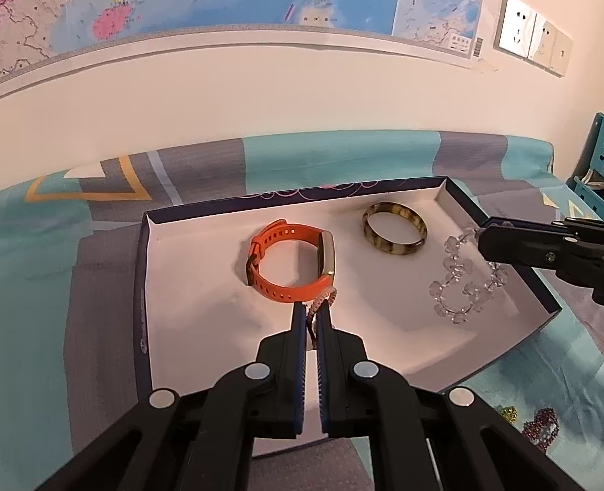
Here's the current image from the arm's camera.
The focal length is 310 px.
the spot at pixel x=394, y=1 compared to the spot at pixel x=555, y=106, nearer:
the spot at pixel x=394, y=1
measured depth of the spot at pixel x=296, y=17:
23 cm
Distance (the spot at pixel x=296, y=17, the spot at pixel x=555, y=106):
55 cm
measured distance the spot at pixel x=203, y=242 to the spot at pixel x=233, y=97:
14 cm
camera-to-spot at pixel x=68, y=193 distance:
23 cm
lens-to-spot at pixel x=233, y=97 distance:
26 cm
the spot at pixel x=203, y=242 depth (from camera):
24 cm
